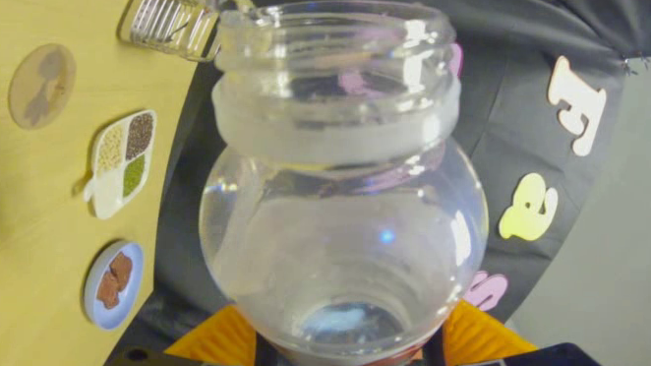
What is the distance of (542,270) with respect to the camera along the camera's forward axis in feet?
3.218

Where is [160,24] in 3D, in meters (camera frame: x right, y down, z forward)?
(-0.190, -0.195, 0.284)

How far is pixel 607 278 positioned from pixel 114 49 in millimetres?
1930

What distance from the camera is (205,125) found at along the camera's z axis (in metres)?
0.723

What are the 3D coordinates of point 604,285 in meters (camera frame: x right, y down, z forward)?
(1.347, 0.635, 1.069)

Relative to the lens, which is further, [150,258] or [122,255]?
[150,258]

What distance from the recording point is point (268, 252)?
0.228ft

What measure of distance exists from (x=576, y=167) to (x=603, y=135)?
8.41 inches

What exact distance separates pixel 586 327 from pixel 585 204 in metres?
0.899

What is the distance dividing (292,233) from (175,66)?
511 millimetres

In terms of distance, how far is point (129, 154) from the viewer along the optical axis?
38.2 cm

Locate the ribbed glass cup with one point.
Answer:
(173, 25)

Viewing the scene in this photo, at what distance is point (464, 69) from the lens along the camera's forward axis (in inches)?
30.00

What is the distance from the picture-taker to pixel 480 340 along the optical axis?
0.085 meters

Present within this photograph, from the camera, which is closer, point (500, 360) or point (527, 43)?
point (500, 360)

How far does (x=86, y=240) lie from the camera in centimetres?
34.0

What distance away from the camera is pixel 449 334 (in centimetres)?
9.3

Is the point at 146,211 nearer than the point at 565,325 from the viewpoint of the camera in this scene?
Yes
